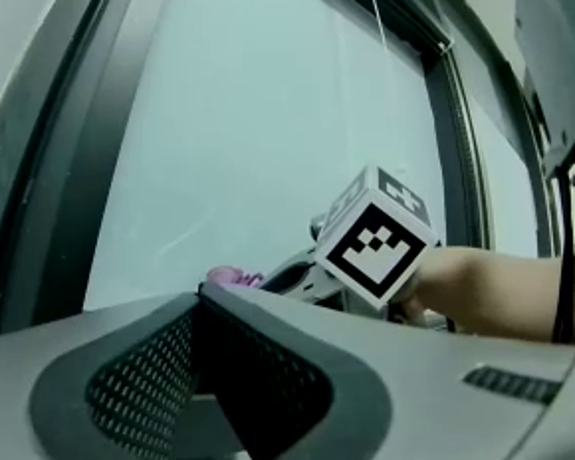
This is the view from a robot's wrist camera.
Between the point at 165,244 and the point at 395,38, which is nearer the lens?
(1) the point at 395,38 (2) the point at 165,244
2
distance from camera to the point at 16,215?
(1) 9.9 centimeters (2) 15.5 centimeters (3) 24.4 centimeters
2
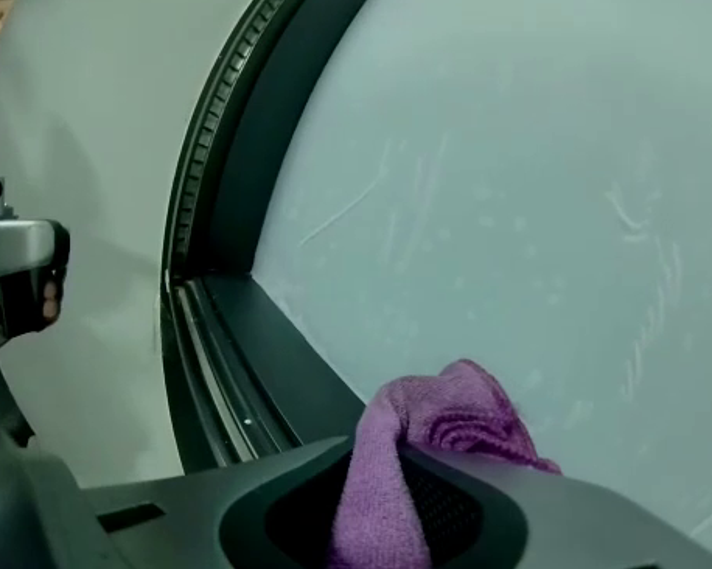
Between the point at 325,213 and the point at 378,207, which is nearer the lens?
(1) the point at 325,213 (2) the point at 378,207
2
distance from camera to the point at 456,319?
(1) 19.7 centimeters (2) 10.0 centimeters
2
